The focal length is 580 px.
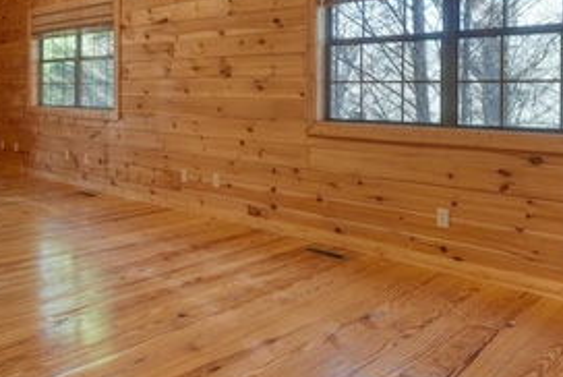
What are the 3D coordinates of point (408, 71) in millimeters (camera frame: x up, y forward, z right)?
(783, 3891, 804)

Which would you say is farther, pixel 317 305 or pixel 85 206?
pixel 85 206

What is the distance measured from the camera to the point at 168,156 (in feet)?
17.4

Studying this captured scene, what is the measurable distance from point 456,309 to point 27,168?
5694mm

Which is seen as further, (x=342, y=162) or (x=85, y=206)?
(x=85, y=206)

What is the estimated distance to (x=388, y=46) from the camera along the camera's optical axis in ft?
12.9

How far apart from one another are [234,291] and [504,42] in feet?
6.86

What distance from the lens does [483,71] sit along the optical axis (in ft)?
11.8

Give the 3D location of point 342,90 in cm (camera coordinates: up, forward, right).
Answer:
(72, 420, 41)

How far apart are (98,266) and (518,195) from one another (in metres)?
2.48

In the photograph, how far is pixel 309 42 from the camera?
4156mm

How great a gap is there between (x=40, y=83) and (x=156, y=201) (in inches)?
108

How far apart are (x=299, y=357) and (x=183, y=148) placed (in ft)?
9.72

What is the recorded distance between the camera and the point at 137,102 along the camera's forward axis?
5484mm

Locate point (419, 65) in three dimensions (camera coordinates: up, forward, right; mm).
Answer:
(813, 3844, 859)

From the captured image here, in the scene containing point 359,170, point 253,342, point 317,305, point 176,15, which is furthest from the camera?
point 176,15

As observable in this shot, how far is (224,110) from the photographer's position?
4783 mm

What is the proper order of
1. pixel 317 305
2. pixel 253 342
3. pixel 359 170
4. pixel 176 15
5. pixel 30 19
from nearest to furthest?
pixel 253 342 → pixel 317 305 → pixel 359 170 → pixel 176 15 → pixel 30 19

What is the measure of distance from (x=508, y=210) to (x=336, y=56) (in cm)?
149

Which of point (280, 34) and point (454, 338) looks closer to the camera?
point (454, 338)

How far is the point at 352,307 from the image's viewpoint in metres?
3.17

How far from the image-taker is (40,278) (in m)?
3.30

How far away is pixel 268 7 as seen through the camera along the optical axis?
433 centimetres
